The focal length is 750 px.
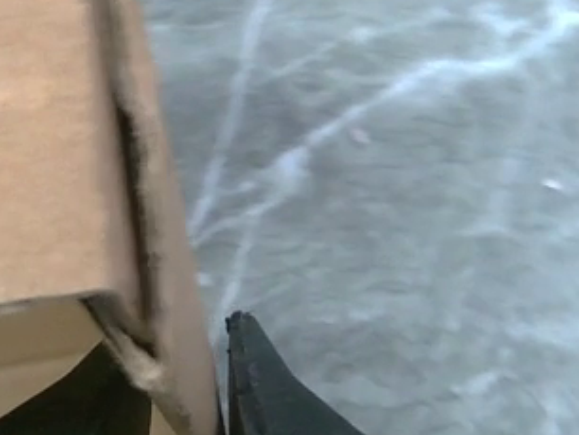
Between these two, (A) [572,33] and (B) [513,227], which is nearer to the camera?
(B) [513,227]

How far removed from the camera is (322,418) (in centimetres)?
9.3

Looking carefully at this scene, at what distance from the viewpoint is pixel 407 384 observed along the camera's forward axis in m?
0.26

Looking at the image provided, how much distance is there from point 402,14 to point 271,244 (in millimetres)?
114

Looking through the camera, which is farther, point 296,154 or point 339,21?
point 339,21

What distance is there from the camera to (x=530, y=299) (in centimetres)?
28.1

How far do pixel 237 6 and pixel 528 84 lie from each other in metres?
0.12

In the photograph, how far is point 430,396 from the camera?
0.26 meters

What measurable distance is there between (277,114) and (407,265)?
7.6cm

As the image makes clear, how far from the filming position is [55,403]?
0.09m

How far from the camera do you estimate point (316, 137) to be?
289mm

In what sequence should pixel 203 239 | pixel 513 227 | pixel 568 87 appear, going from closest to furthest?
pixel 203 239 < pixel 513 227 < pixel 568 87

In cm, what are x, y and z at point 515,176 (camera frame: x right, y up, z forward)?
(8.6, 1.5, 29.7)

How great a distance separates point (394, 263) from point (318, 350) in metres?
0.04

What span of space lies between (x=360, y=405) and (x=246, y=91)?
125 millimetres

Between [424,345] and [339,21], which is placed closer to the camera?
[424,345]

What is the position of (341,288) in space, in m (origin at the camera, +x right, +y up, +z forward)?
(0.018, -0.026, 0.271)

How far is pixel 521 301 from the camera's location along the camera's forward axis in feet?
0.92

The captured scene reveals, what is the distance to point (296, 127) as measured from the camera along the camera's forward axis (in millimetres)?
289

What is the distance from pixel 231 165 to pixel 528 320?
0.402 ft

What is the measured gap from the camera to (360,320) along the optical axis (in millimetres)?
269

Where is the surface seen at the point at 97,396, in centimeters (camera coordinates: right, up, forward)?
(-2.6, -2.4, 9.7)

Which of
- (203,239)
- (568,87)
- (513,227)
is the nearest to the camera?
(203,239)
